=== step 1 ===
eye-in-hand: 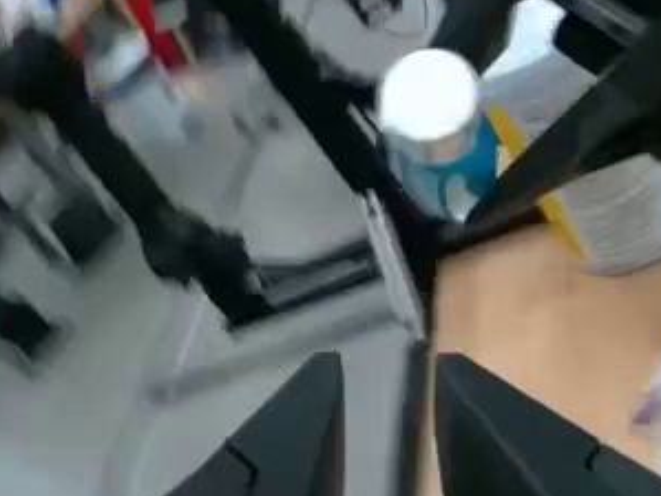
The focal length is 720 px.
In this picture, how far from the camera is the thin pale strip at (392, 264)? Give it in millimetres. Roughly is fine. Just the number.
704
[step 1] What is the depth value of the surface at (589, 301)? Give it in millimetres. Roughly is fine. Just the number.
593
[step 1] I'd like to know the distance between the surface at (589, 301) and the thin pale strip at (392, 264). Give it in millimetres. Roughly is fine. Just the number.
192
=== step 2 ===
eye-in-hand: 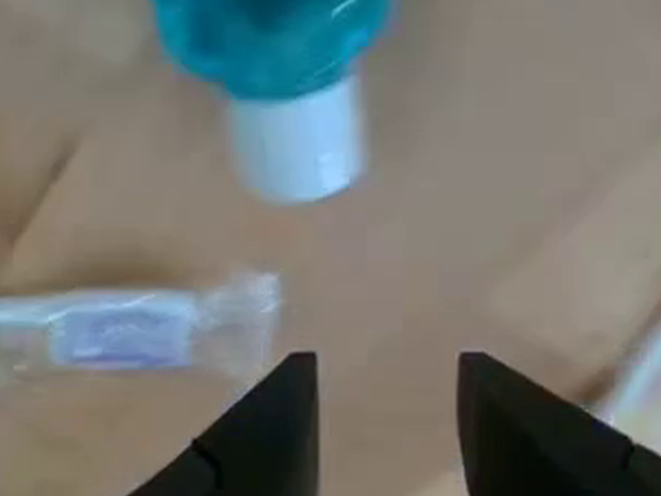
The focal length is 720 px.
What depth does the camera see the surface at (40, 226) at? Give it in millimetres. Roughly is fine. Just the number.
154
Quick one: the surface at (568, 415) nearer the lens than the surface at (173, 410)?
Yes
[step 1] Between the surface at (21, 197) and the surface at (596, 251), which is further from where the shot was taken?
surface at (21, 197)
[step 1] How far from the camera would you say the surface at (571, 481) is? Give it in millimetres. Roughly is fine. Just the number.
67
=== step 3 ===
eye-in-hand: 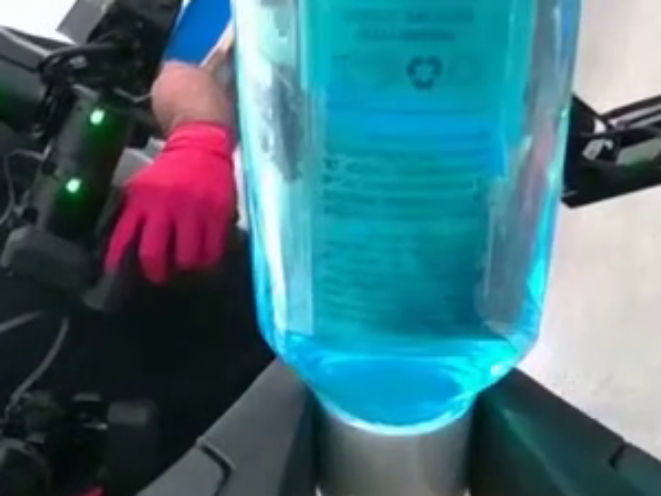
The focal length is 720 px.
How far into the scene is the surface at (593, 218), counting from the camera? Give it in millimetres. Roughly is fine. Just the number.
2070
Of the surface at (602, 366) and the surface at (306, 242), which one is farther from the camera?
surface at (602, 366)
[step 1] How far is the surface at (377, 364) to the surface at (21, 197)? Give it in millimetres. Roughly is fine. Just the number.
3946
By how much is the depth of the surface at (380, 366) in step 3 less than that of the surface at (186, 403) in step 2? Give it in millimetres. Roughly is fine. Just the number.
108
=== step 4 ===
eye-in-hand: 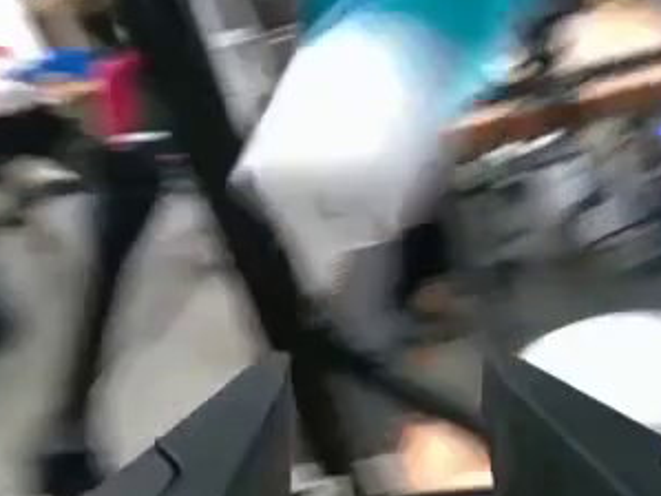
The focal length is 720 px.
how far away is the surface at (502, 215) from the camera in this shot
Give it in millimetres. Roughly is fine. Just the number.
2822
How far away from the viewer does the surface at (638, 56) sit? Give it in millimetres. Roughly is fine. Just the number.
1711
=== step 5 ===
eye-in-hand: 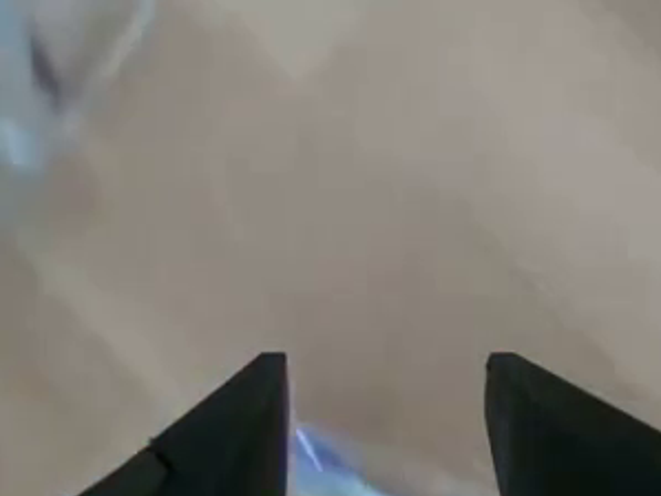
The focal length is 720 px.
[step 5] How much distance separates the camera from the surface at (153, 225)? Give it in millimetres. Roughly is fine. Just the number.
205
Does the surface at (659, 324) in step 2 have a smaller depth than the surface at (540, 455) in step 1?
No
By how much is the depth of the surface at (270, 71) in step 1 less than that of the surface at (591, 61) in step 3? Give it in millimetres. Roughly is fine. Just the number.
1929
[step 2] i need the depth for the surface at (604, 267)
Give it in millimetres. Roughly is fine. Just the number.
168
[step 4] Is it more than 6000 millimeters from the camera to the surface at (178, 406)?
No
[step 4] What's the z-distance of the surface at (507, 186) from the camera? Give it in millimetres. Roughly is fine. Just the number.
2916
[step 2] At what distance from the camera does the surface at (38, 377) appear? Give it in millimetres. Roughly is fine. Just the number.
183
